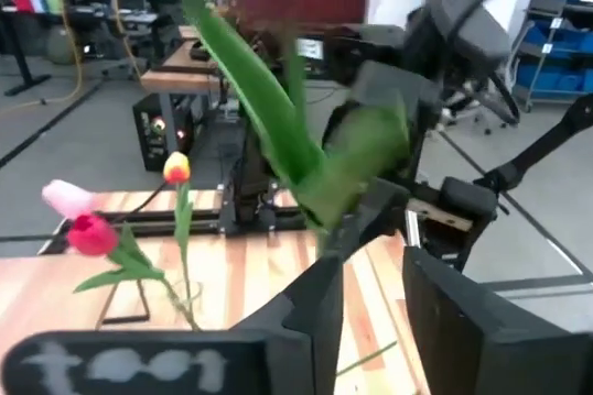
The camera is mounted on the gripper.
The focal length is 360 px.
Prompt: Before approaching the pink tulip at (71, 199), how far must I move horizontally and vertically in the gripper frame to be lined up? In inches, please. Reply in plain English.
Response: To line the gripper up with the pink tulip at (71, 199) in its own frame, it should move 11.1 inches left and 2.5 inches down.

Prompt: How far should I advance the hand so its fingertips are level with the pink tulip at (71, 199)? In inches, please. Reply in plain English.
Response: The forward offset of the pink tulip at (71, 199) from the gripper's fingertips along the approach axis is 9.2 inches.

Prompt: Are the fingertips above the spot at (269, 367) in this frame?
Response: Yes.

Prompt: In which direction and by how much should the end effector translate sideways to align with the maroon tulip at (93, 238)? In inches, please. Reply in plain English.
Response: Measured sideways from the fingers, the position of the maroon tulip at (93, 238) is 9.7 inches left.

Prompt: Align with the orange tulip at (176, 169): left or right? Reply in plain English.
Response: From the hand's current position, the orange tulip at (176, 169) is to the left.

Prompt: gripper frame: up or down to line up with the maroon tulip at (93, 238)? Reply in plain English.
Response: For pointing at the maroon tulip at (93, 238), the required vertical shift in gripper coordinates is down.

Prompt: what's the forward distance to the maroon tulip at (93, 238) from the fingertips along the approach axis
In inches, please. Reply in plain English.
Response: Along where the gripper points, the separation between its tips and the maroon tulip at (93, 238) is 8.0 inches.

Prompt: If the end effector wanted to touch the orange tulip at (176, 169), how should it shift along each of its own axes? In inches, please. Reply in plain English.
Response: The fingertips will meet the orange tulip at (176, 169) after a gripper-frame move of 9.2 inches left, 2.6 inches down and 14.2 inches forward.

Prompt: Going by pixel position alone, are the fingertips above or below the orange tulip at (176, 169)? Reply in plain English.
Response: The fingertips appear below the orange tulip at (176, 169) in the shot.

